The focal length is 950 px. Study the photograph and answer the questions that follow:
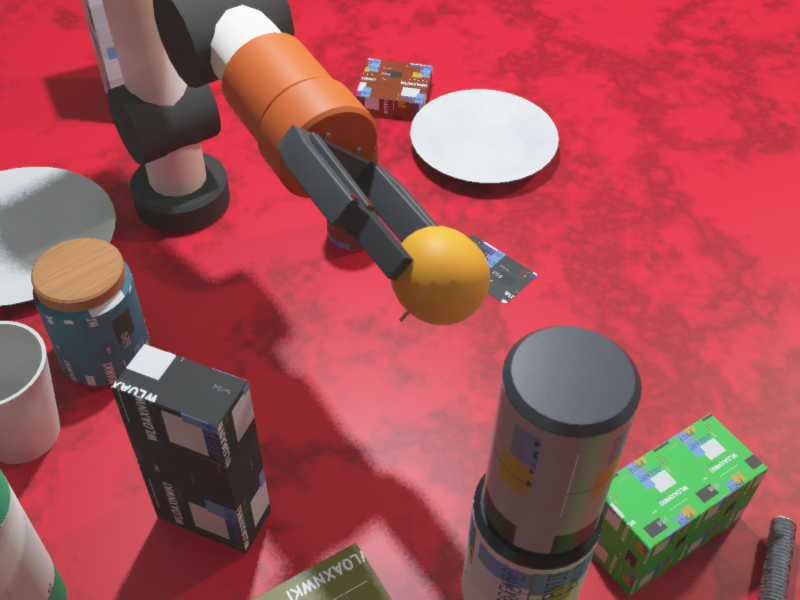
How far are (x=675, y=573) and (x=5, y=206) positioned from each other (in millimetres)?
756

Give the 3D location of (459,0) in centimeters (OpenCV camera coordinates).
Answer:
(8.2, -41.0, 130.3)

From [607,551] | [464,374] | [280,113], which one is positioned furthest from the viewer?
[464,374]

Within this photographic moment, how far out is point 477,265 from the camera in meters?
0.57

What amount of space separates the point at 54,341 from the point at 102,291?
79 mm

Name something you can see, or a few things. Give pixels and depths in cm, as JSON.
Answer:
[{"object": "jar", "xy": [89, 309], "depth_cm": 78.9}, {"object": "box", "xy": [195, 445], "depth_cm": 65.2}]

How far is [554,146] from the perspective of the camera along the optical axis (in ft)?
3.48

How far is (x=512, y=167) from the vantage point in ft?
3.49

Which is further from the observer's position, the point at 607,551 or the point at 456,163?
the point at 456,163

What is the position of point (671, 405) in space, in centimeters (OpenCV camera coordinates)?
(24.4, 9.5, 85.6)

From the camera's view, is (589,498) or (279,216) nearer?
(589,498)

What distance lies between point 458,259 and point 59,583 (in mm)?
401

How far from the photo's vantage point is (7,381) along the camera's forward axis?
0.82m

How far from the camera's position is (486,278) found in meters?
0.58

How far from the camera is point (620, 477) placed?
0.71 meters

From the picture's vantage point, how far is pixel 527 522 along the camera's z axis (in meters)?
0.49

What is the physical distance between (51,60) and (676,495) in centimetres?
92.4

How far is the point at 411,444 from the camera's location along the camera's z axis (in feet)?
2.71
